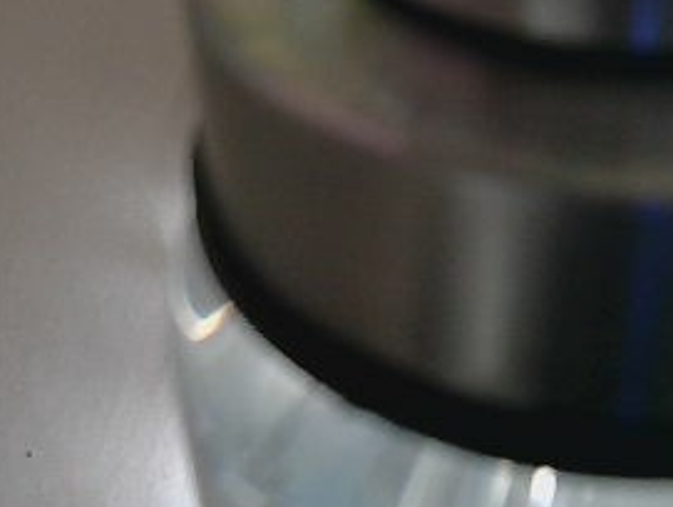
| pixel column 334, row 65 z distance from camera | 0.352 m |
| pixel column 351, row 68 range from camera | 0.350 m |
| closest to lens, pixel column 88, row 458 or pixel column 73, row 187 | pixel column 73, row 187 |
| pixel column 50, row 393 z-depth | 0.599 m |
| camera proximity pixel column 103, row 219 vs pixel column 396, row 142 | pixel column 396, row 142 |
